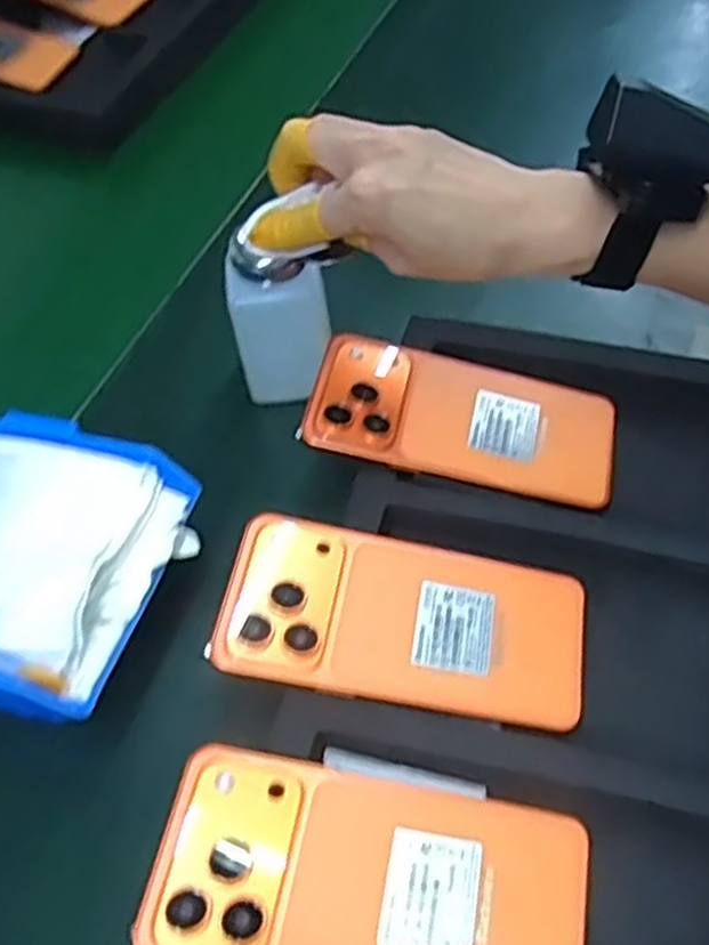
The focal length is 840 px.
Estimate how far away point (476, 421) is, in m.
0.45
